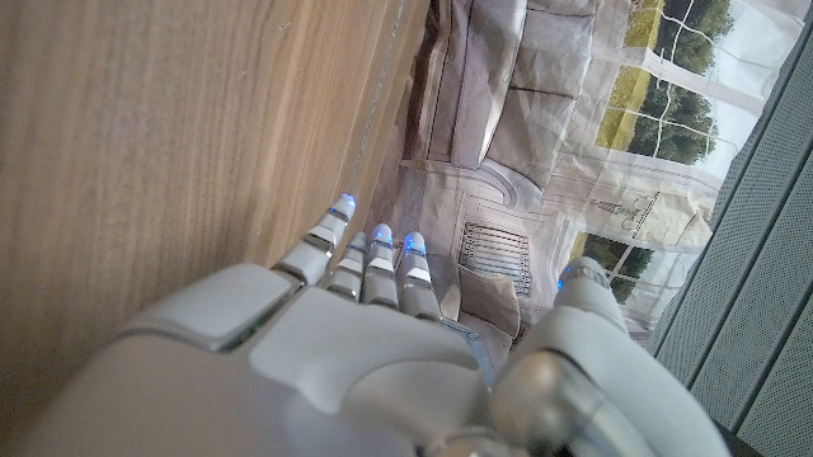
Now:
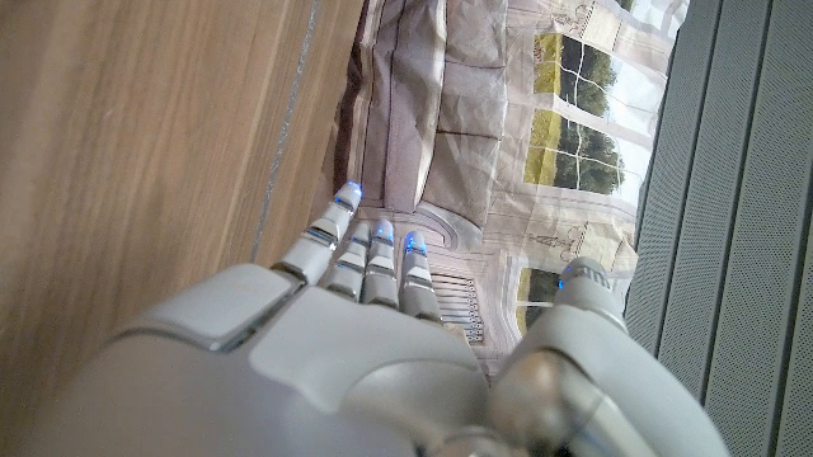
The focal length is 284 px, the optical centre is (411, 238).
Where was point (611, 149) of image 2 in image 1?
[705, 113]
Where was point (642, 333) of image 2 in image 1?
[703, 313]
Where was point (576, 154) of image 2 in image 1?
[660, 118]
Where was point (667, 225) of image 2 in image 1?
[765, 202]
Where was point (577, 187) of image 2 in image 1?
[654, 154]
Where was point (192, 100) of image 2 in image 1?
[334, 80]
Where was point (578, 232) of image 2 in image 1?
[646, 202]
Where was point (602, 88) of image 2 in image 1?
[711, 39]
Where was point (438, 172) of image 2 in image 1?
[506, 129]
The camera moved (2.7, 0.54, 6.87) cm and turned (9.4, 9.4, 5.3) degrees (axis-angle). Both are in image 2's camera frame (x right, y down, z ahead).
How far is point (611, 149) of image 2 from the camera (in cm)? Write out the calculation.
Match in image 1: (705, 113)
Lens distortion: small, but non-square pixels can throw off triangulation
Depth by eye ≈ 68.2 cm
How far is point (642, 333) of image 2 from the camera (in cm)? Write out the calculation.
Match in image 1: (703, 313)
Lens distortion: small
With the camera's turn undone = (703, 313) rotated by (-9.4, -9.4, -5.3) degrees = (638, 328)
Disparity in y = 328 - 333 = -5 px, too small to triangulate
Depth by eye ≈ 136.6 cm
